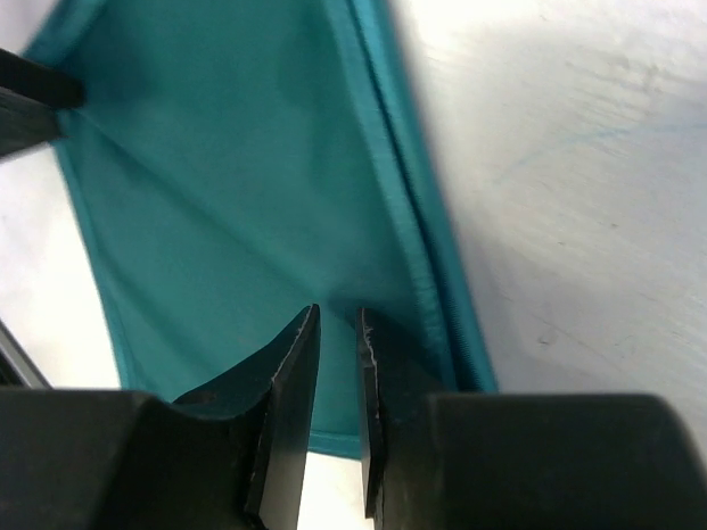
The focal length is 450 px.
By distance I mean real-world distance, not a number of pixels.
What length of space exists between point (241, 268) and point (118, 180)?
0.108 meters

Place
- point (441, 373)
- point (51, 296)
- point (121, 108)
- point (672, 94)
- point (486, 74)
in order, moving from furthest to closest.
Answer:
point (51, 296) > point (121, 108) > point (441, 373) > point (486, 74) > point (672, 94)

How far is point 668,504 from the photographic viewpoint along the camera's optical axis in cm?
2.8

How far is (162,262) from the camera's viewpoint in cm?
23.7

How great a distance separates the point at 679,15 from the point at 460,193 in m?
0.061

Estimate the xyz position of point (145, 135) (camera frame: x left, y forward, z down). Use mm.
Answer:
(104, 221, -64)

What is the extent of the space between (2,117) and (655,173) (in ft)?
0.696

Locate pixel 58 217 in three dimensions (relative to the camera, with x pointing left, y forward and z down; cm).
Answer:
(20.7, 31.1, -3.3)

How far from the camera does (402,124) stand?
5.26 inches

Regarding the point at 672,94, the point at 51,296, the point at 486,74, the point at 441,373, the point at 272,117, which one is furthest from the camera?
the point at 51,296

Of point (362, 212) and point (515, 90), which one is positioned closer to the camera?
point (515, 90)

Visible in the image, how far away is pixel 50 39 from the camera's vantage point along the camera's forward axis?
0.842 ft

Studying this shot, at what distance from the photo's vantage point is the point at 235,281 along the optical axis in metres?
0.201

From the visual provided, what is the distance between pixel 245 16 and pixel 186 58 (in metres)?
0.041

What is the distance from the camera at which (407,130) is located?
13.3 cm

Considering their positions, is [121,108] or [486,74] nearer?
[486,74]

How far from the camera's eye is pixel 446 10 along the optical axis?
121 millimetres

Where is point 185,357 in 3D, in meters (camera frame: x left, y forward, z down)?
(0.092, 0.244, 0.051)

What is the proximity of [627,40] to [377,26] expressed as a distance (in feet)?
0.218

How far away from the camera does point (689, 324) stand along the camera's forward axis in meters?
0.102

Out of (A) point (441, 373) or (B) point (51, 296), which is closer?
(A) point (441, 373)

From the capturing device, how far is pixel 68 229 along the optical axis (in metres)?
0.305
